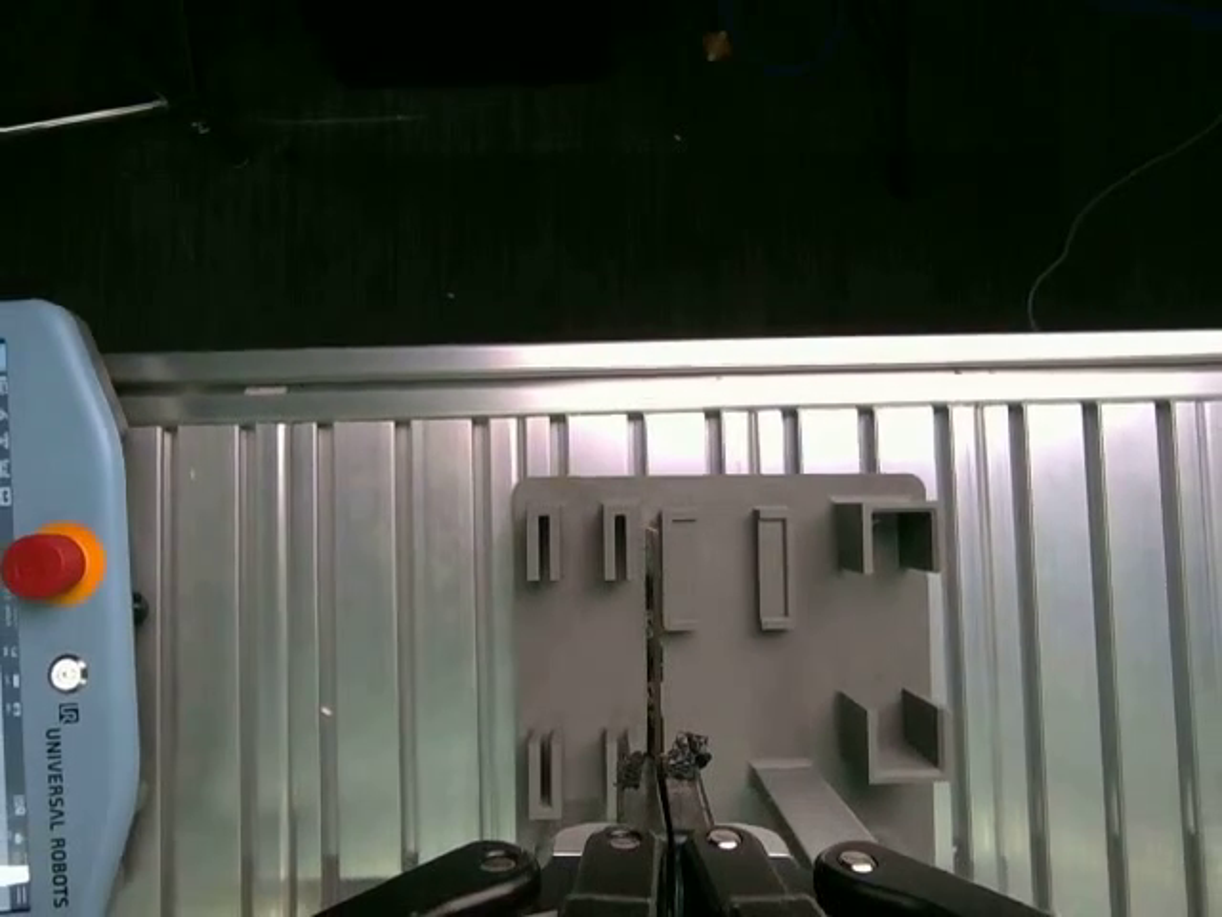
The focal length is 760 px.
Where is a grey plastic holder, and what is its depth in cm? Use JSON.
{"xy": [795, 654], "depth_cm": 37.5}
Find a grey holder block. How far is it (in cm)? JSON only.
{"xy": [902, 749], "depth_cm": 35.9}
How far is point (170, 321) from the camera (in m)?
1.163
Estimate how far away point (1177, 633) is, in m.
0.388
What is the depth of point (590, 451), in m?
0.386
